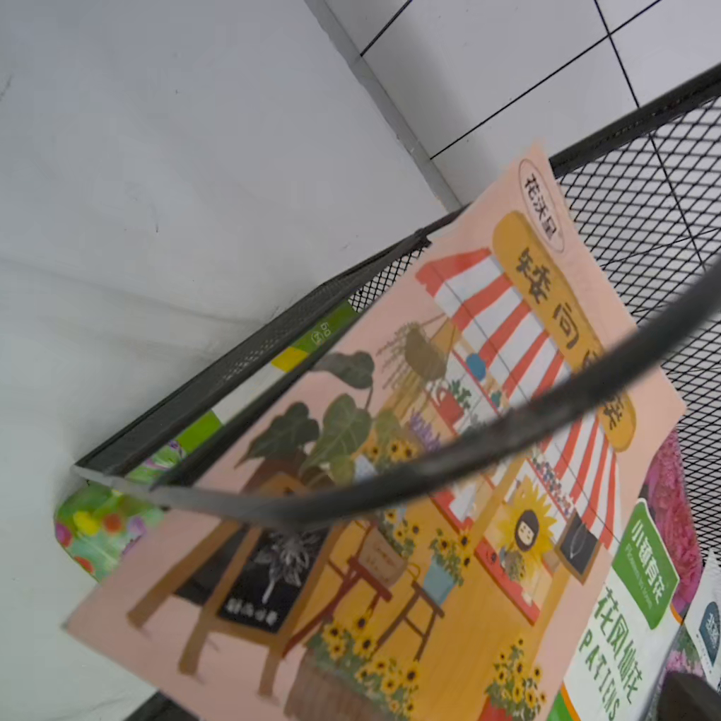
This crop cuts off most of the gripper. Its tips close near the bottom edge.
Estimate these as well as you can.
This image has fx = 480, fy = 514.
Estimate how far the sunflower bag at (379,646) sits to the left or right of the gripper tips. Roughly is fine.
Measured left/right from the fingertips, the sunflower bag at (379,646) sits 6mm to the left.
